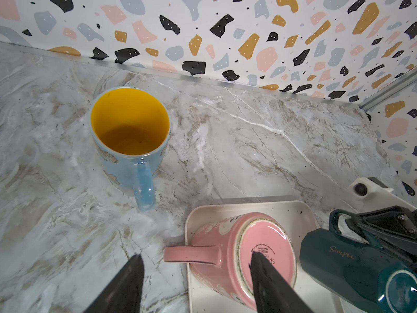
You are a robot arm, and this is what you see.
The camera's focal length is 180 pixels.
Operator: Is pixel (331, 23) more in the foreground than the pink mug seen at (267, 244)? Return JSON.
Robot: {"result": false}
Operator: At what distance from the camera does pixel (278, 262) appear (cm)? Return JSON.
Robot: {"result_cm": 18.2}
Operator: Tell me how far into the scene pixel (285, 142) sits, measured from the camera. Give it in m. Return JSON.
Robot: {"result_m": 0.442}
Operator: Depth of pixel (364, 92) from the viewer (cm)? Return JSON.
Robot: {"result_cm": 64.5}
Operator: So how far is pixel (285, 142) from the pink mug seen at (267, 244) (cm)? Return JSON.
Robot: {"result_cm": 31.0}
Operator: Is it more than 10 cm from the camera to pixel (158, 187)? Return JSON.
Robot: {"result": true}
